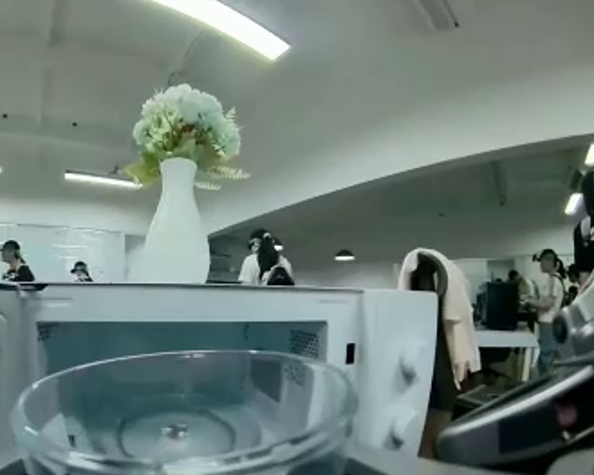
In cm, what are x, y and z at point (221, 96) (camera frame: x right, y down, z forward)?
(-92.1, -201.7, 372.6)

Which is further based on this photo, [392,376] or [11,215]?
[11,215]

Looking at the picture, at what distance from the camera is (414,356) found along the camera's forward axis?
0.920ft

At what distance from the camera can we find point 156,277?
341 mm

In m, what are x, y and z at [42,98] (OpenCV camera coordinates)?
(-3.148, -2.209, 2.607)

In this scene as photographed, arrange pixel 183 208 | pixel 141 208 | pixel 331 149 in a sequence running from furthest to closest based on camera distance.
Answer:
1. pixel 141 208
2. pixel 331 149
3. pixel 183 208

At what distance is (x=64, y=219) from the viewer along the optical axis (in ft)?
12.30

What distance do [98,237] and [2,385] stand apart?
17.601 feet

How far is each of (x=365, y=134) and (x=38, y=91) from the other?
403.1cm

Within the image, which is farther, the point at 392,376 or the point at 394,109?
the point at 394,109

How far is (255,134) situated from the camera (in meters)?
4.04

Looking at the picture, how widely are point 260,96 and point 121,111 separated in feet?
6.66

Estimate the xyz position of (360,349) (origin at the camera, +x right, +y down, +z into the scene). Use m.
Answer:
(0.073, 0.116, 0.293)

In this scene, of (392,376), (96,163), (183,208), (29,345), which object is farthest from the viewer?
(96,163)

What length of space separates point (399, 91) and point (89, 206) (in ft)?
16.62

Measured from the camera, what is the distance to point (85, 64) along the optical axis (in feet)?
8.17

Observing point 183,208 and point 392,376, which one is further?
point 183,208

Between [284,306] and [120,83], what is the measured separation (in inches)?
161.12

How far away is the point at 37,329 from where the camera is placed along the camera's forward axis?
140mm

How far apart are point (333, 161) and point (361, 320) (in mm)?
3162

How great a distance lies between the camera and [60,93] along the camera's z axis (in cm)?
269.2

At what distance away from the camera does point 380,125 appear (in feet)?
9.78

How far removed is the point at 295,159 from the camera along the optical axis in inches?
142.96
